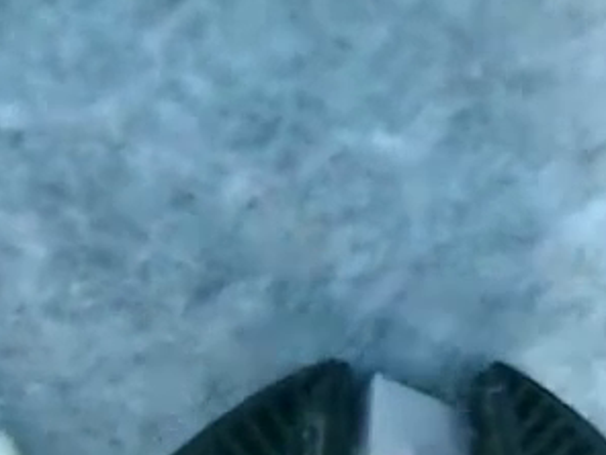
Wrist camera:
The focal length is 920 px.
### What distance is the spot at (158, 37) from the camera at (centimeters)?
10.0 centimeters

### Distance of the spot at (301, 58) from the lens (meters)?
0.099 meters

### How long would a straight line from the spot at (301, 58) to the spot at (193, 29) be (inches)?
0.5 inches

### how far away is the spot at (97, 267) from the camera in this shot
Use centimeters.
11.7 centimeters

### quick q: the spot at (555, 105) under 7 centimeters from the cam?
nope

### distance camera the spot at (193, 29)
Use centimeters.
9.9 centimeters

